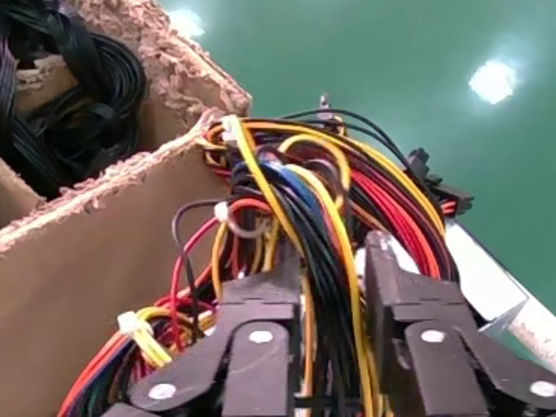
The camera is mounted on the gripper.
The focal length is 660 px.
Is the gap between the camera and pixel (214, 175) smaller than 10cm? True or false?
False.
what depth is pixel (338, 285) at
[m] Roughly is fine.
Depth: 0.15m.
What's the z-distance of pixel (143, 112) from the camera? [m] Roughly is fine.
Around 0.35m.
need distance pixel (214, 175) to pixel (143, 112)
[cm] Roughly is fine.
I'd say 7cm.
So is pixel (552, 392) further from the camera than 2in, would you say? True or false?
True.
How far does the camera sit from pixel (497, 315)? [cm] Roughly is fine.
About 30cm.
